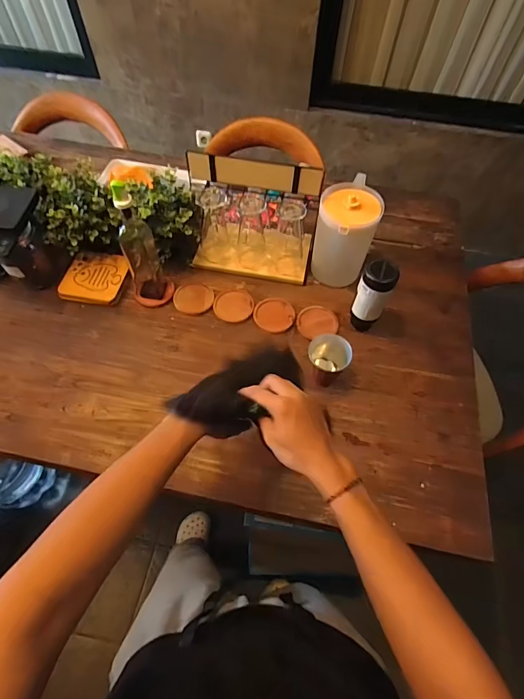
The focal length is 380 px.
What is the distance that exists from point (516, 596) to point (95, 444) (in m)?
1.776

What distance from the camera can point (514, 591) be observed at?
5.071 feet

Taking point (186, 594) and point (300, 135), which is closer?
point (186, 594)

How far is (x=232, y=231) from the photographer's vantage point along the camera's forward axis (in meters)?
0.977

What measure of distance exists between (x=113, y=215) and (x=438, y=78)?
64.79 inches

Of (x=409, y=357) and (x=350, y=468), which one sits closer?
(x=350, y=468)

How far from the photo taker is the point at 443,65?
1641 millimetres

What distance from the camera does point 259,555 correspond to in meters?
1.206

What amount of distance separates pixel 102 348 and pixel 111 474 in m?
0.546

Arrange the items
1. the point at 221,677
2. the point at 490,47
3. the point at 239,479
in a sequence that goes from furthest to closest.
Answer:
the point at 490,47
the point at 239,479
the point at 221,677

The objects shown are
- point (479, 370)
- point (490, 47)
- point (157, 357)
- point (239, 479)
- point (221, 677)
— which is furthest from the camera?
point (490, 47)

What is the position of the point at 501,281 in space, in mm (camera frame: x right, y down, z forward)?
(718, -203, 1126)

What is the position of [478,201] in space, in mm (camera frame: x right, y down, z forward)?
(1074, -733, 1866)

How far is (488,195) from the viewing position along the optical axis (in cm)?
183.5

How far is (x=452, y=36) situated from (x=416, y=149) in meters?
0.417

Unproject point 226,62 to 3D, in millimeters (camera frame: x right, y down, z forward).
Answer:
(-151, -1217, 1593)

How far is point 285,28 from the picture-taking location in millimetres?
1474

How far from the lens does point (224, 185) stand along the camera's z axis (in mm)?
854

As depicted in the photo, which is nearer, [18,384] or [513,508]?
[18,384]

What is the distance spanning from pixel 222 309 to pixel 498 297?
1543mm

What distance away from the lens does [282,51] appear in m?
1.534

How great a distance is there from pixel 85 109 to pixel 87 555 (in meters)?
1.439

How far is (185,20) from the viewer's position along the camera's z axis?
1.519m
